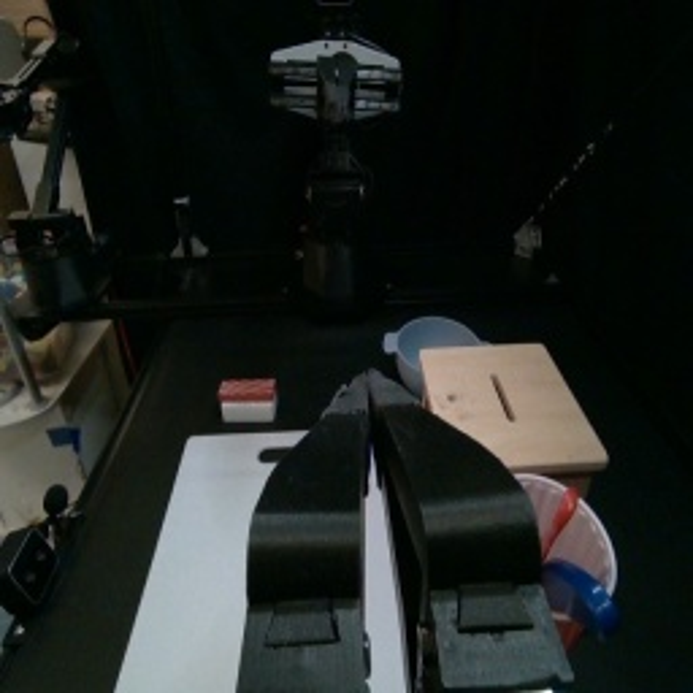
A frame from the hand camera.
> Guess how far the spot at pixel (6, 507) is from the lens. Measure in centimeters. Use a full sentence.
From the viewpoint of this photo, the spot at pixel (6, 507) is 73.6 centimeters away.
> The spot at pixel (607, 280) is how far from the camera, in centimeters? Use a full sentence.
The z-distance from the camera to the spot at pixel (607, 280) is 70.0 centimeters.
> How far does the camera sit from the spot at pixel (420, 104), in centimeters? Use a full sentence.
Measured from the camera, the spot at pixel (420, 104) is 81.4 centimeters away.
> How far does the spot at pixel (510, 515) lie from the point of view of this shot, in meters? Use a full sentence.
Relative to the camera, the spot at pixel (510, 515) sits at a depth of 0.072 meters.
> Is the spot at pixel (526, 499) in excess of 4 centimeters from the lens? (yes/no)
Yes
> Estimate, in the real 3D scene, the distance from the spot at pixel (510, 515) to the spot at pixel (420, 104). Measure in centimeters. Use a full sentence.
The actual distance between the spot at pixel (510, 515) and the spot at pixel (420, 104) is close to 83.8 centimeters.
